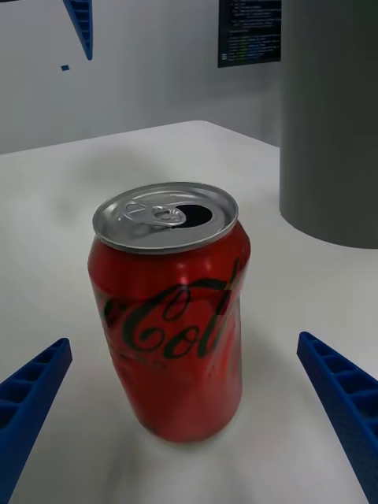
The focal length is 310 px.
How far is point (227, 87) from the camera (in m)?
1.49
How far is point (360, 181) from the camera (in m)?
0.27
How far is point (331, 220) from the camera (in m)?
0.31
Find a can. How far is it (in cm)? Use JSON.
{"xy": [168, 307], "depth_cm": 10.5}
